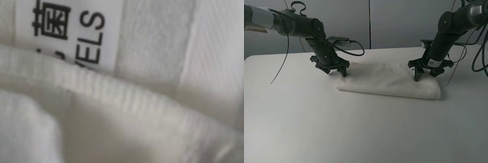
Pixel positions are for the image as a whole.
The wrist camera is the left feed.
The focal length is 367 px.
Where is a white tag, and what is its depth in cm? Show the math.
Position in the image: (71, 21)
Endpoints: (16, 2), (118, 29)
Size in pixels = sqrt((118 - 16)**2 + (29 - 2)**2) = 106 px
Real size ~ 3.0 cm
Depth = focal length * real size / size in pixels = 367 * 3.0 / 106 = 10.4 cm
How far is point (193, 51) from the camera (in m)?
0.106
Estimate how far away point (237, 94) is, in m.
0.108
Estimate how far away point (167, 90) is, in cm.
11.0
